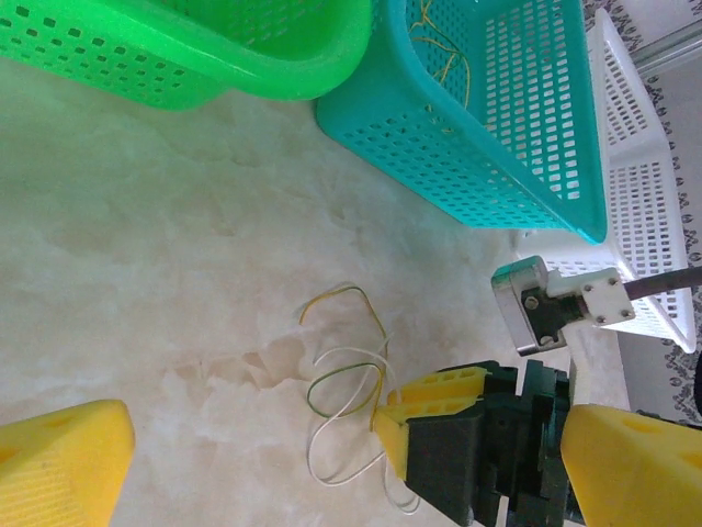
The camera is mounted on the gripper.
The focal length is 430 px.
Prompt: pointing line of jaws within 4 centimeters of the green basket near <169, 54>
Yes or no?
Response: no

Prompt: From the wrist camera, does the teal basket near <500, 103> show up left or right of the gripper?
Response: For alignment with the teal basket near <500, 103>, the direction of travel is right.

Prompt: How deep is the green basket near <169, 54> relative to the fingertips, in the gripper's pointing direction?
Response: The forward offset of the green basket near <169, 54> from the gripper's fingertips along the approach axis is 7.7 centimeters.

Prompt: Can you tell how far the teal basket near <500, 103> is from the camera?
Response: The distance between the lens and the teal basket near <500, 103> is 43.7 centimeters.

Prompt: For pointing straight at the teal basket near <500, 103>, is the needed shift up or down in the camera frame?
Response: To be aimed dead at the teal basket near <500, 103>, I should move in my camera view up.

